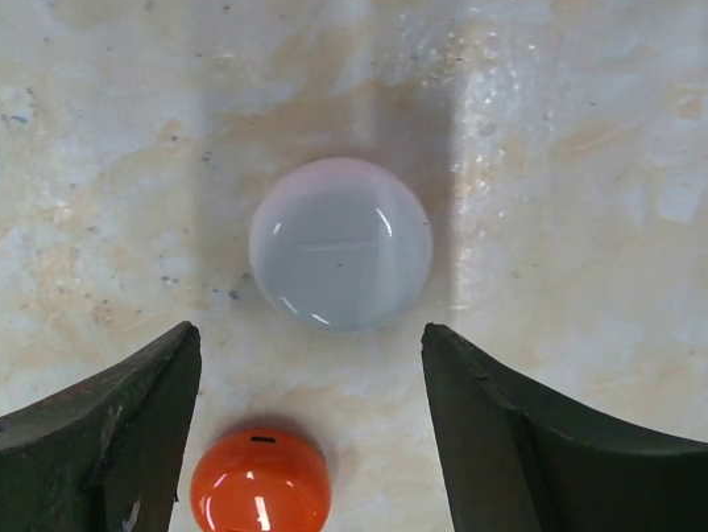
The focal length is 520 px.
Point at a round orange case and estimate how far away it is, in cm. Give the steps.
Pixel: (260, 490)
Opposite edges: (190, 492), (331, 492)
Apparent size = 331 - 190 = 141 px
Actual size ~ 4.8 cm
Distance = focal length * actual size / apparent size = 520 * 4.8 / 141 = 17.7 cm
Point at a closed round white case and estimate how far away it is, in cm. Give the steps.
Pixel: (340, 242)
Opposite edges: (249, 244), (431, 244)
Apparent size = 431 - 249 = 182 px
Actual size ~ 4.8 cm
Distance = focal length * actual size / apparent size = 520 * 4.8 / 182 = 13.7 cm
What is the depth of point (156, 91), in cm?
13.7
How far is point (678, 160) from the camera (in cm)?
14.1
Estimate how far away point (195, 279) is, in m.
0.16
